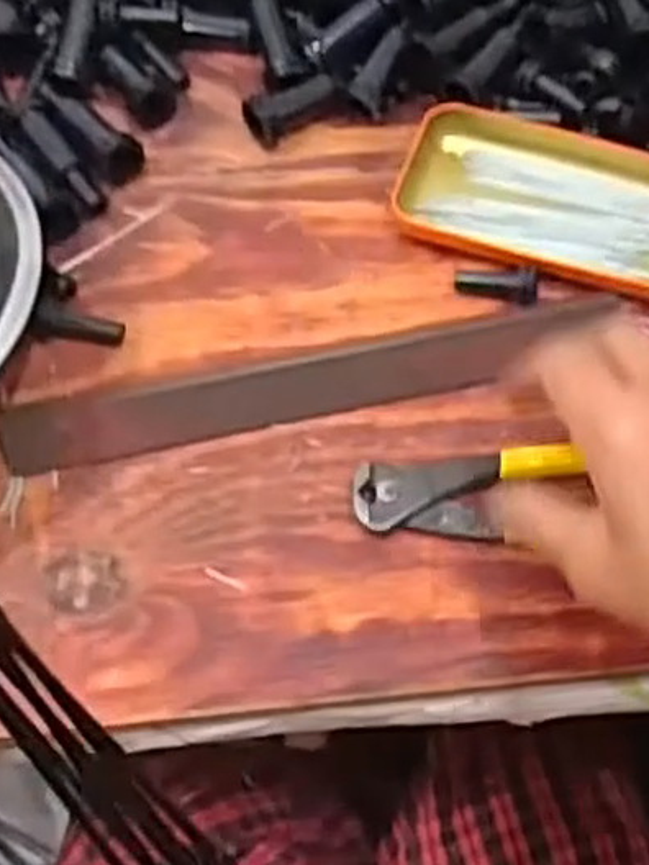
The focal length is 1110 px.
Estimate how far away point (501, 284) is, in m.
0.503
